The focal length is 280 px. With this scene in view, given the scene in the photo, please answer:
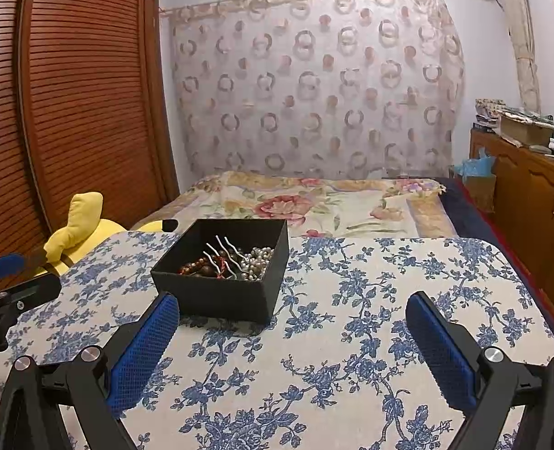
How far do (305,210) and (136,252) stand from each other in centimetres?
85.2

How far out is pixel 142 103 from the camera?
3.902 ft

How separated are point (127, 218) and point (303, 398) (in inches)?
47.43

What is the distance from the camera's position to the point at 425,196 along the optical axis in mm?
1168

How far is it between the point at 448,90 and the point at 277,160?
1474mm

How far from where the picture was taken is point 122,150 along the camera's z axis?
1.096 metres

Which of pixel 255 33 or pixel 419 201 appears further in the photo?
pixel 255 33

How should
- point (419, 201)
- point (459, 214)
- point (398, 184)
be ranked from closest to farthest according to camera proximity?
point (459, 214) < point (419, 201) < point (398, 184)

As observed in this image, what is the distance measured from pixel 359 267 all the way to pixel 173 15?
2.543 meters

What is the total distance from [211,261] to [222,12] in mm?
2261

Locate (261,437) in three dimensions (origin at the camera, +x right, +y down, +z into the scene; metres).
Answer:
(-0.014, 0.158, 0.165)

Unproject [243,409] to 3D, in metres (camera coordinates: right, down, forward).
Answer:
(-0.029, 0.148, 0.189)

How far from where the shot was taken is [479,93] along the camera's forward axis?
1.598 meters

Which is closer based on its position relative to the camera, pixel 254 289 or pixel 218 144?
pixel 254 289

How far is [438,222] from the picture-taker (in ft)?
3.151

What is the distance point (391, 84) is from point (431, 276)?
1931mm

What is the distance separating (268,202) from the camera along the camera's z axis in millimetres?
1324

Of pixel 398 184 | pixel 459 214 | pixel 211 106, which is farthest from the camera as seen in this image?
pixel 211 106

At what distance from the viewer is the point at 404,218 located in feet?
3.399

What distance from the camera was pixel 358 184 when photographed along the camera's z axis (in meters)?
1.396

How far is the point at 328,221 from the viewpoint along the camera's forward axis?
109.1 cm

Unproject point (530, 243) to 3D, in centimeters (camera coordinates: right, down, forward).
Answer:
(135.2, 11.2, 104.5)

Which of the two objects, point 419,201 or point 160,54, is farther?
point 160,54
